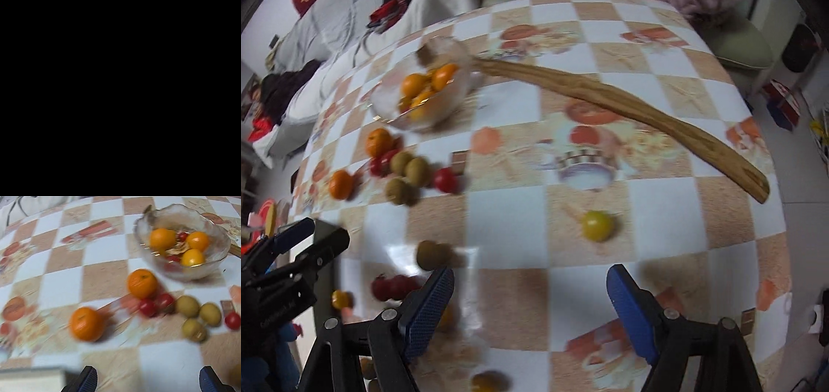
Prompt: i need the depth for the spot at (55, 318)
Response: 21.0cm

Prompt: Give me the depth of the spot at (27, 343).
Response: 19.7cm

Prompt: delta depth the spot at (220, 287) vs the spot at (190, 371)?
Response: 5.2cm

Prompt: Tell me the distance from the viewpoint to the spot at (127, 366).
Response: 16.6cm

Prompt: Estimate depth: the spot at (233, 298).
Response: 19.3cm

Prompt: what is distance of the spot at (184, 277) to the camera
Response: 19.8cm

